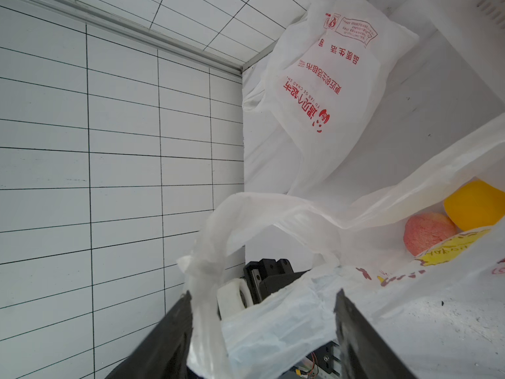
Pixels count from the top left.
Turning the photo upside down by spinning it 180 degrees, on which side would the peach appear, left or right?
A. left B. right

A.

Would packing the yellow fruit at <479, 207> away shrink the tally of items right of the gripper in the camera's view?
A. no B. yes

B.

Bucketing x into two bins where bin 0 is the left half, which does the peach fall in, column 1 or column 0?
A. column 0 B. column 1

B.

